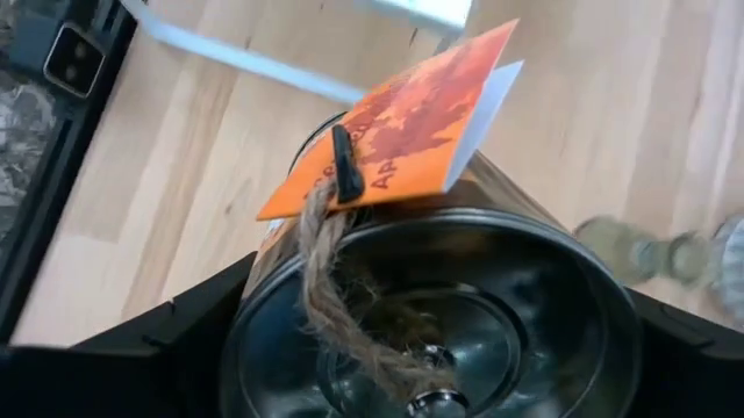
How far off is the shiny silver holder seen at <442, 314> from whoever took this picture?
About 7.5 cm

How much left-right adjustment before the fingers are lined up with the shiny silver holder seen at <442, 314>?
Right: 0.4 cm

